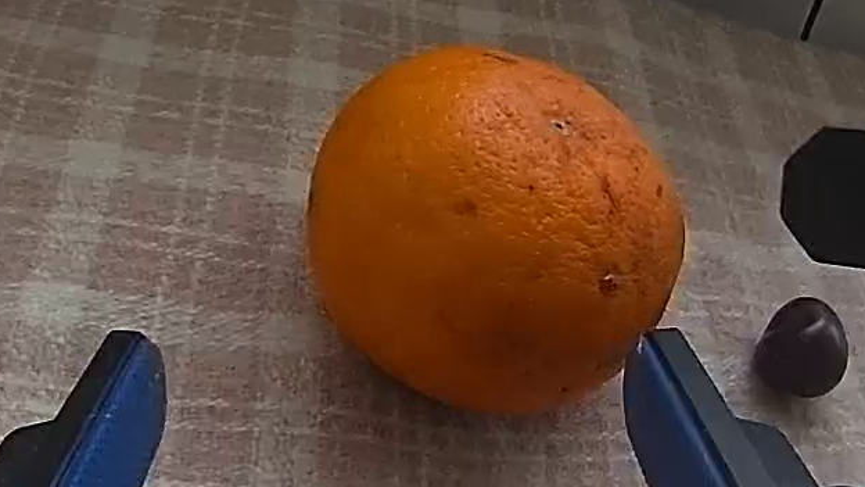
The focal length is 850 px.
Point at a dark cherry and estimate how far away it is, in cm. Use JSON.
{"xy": [803, 348], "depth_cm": 18.1}
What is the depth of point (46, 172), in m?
0.17
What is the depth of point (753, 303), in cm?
20.9
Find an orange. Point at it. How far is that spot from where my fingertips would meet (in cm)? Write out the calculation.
Where the fingertips would meet: pixel (396, 345), depth: about 13.1 cm
Orange: pixel (495, 229), depth: about 13.5 cm
Ahead = object depth - fingertip depth = 13.5 - 13.1 = 0.4 cm
Right of the fingertips: about 1.6 cm
Down from the fingertips: about -1.8 cm
Straight-line distance = sqrt(ahead^2 + right^2 + down^2) = sqrt(0.4^2 + 1.6^2 + (-1.8)^2) = 2.4 cm
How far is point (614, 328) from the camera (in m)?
0.14
